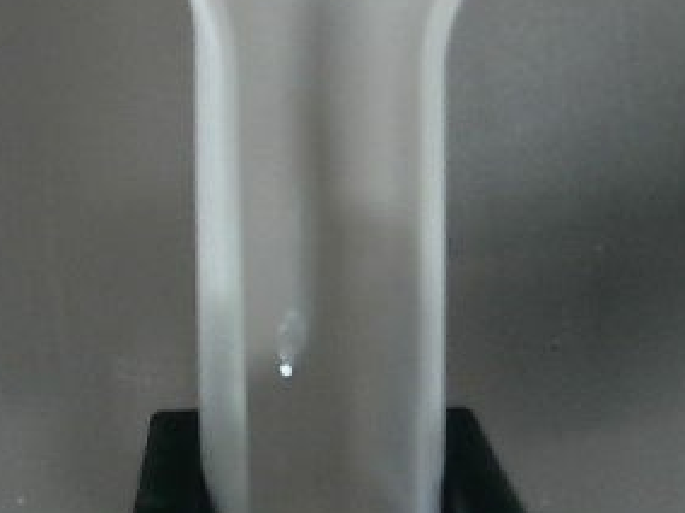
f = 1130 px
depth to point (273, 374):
15.2 cm
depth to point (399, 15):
14.9 cm
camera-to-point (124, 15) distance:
21.5 cm
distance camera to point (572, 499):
24.8 cm
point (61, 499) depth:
23.0 cm
